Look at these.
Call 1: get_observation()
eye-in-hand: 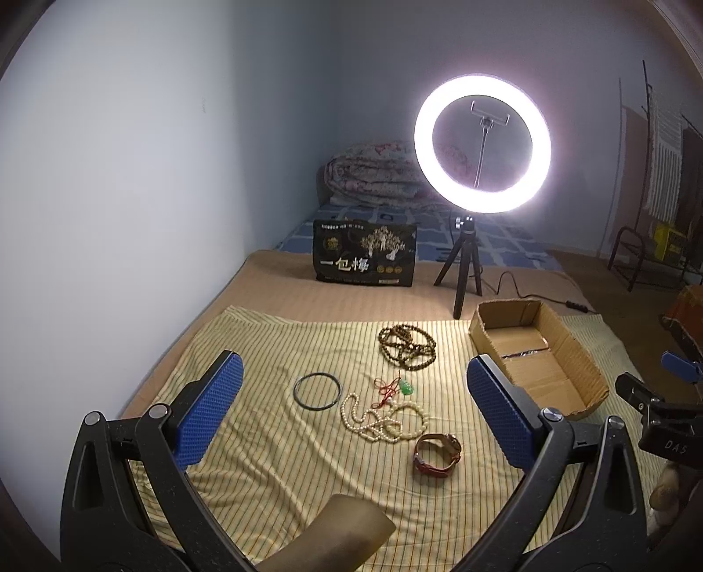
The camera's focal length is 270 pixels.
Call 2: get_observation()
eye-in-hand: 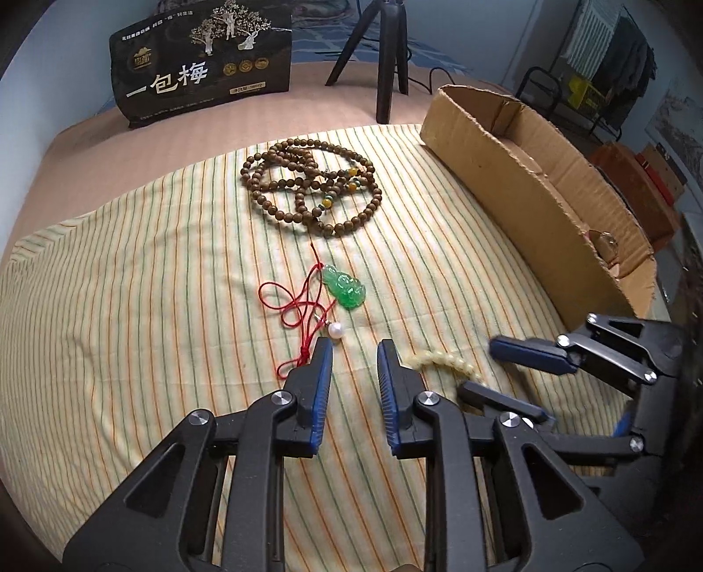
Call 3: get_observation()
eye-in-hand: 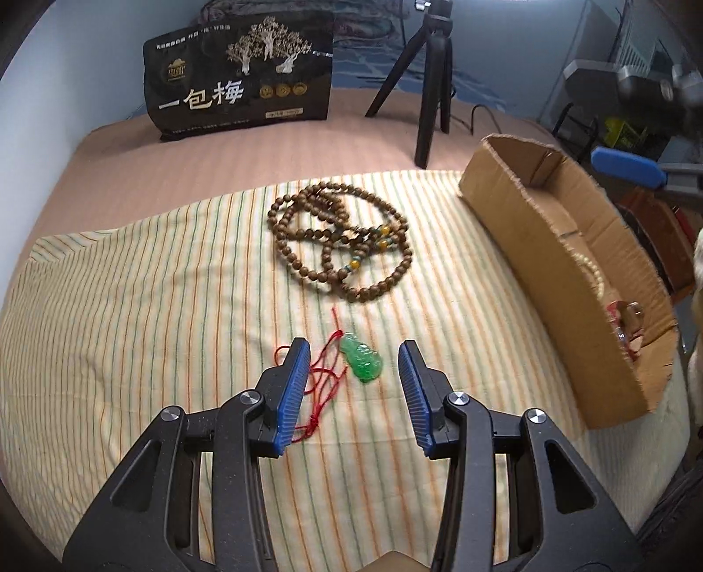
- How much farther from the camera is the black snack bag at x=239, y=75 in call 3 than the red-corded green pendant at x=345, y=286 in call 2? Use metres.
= 0.074
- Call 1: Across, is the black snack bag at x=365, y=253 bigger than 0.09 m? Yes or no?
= Yes.
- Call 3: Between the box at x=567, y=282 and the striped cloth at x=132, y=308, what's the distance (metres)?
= 0.297
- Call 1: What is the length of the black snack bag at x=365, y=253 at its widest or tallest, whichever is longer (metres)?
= 0.237
